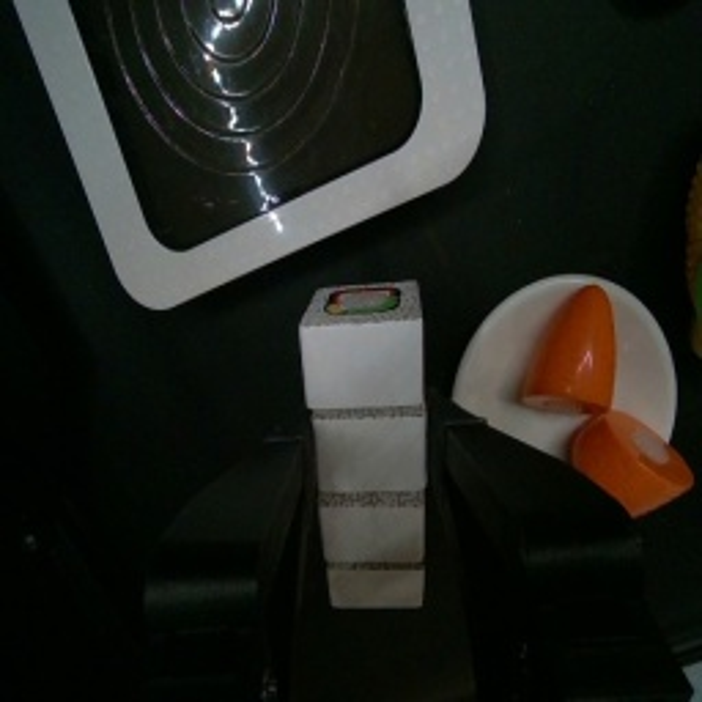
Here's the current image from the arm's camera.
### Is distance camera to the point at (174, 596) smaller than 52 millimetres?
No.

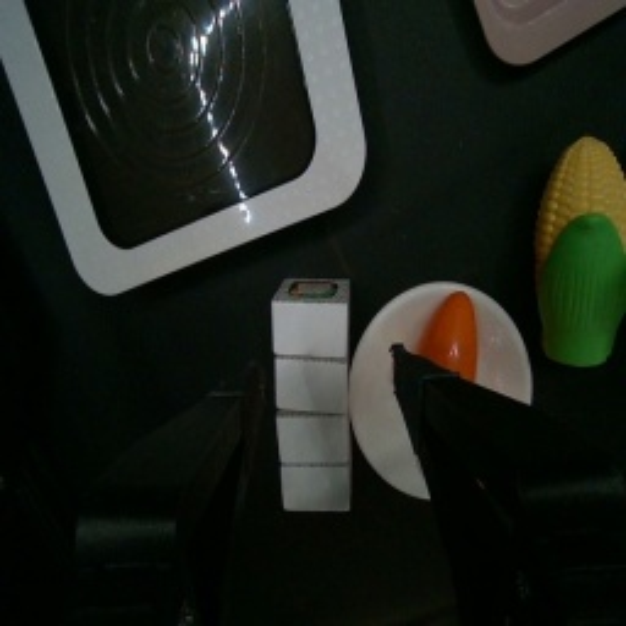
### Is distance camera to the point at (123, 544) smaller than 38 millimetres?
No.

